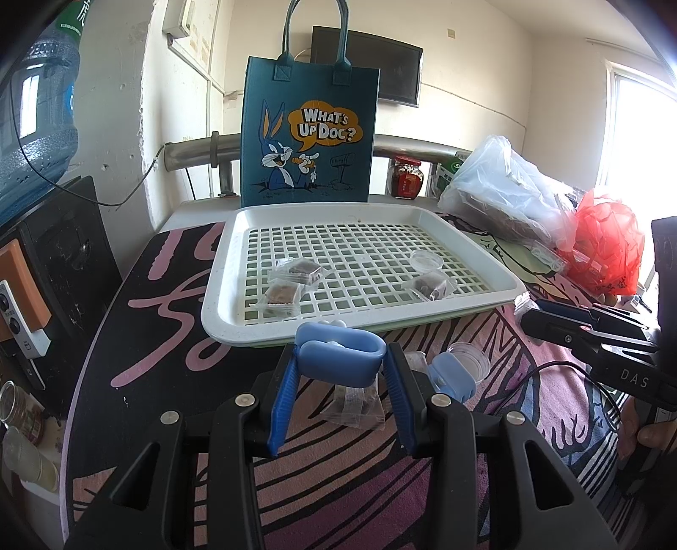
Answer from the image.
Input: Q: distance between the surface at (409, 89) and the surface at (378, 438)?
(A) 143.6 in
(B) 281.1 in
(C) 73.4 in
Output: C
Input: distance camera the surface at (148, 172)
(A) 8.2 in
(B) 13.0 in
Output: B
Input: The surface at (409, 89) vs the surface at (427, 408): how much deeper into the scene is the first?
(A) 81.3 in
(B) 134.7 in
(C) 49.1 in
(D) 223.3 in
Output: C
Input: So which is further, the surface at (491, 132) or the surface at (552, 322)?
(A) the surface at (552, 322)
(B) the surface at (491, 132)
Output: B
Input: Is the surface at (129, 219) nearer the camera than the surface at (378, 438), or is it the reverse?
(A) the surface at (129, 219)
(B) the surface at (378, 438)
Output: B
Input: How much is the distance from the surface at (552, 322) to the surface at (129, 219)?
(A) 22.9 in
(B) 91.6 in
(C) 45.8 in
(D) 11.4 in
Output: A
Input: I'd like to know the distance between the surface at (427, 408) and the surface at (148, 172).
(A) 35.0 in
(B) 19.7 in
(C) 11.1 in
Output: B
